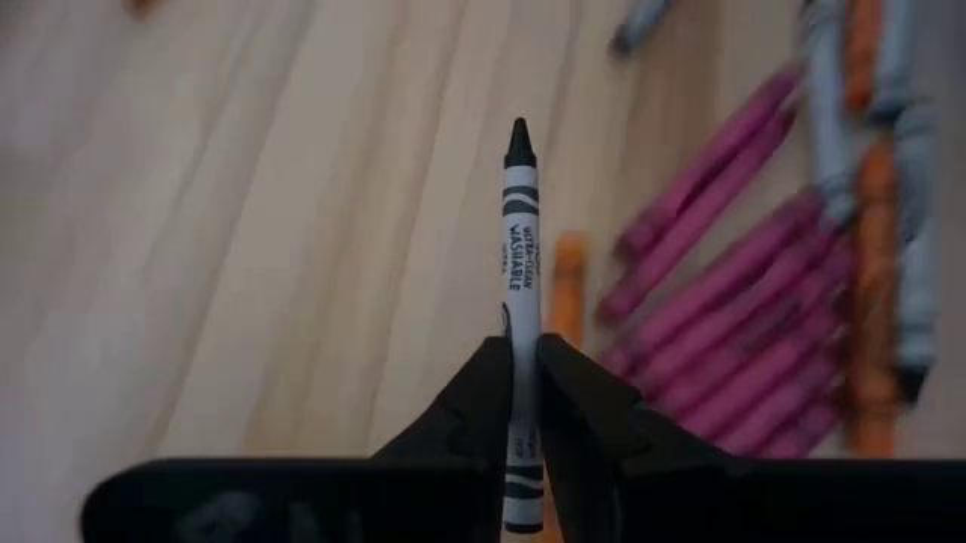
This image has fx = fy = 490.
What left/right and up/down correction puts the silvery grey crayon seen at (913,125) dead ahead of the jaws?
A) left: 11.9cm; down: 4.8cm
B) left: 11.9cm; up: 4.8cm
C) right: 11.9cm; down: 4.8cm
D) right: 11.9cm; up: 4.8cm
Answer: D
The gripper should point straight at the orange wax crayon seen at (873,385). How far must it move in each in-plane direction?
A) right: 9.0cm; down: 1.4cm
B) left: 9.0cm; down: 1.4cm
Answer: A
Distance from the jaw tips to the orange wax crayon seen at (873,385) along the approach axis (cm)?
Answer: 1.2cm.
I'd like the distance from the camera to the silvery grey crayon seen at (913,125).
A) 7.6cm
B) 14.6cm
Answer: B
